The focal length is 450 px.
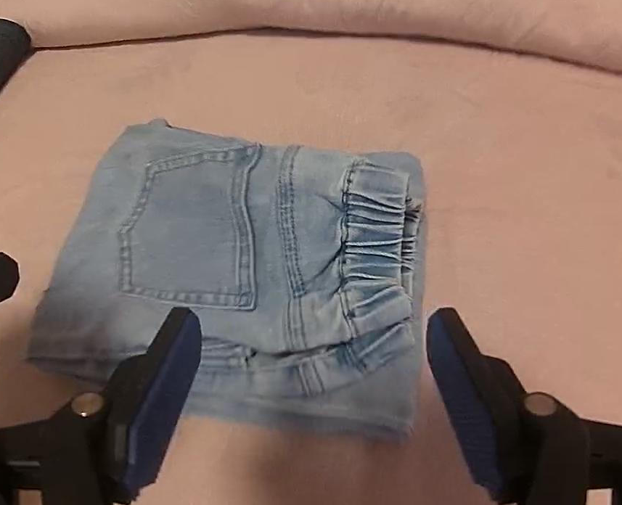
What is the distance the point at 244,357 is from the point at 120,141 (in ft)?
0.64

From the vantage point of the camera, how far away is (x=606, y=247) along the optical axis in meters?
0.26

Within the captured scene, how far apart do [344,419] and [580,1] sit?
1.319ft

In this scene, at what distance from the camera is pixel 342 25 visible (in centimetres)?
39.5

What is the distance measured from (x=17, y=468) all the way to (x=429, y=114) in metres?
0.35

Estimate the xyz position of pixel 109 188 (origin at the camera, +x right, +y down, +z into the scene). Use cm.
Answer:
(-14.6, -4.4, 30.0)

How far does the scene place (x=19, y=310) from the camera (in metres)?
0.28

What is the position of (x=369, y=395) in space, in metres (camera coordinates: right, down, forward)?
(0.030, 0.075, 0.227)

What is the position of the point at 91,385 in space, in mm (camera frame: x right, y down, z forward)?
(-132, 84, 243)

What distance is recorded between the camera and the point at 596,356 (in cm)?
22.2

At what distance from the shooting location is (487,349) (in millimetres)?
237

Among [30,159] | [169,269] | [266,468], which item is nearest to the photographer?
[266,468]

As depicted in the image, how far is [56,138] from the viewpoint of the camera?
0.38 m

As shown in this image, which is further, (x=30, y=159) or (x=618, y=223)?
(x=30, y=159)

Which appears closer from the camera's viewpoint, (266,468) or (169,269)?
(266,468)

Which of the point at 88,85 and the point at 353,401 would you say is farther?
the point at 88,85

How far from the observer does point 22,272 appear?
29.8cm

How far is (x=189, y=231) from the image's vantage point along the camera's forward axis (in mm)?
273

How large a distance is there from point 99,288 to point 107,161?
0.343ft

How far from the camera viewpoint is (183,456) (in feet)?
0.72

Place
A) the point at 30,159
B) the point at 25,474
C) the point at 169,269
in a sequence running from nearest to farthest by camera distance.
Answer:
the point at 25,474 < the point at 169,269 < the point at 30,159

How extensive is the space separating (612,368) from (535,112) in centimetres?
21.6

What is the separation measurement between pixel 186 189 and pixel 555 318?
24.3 centimetres
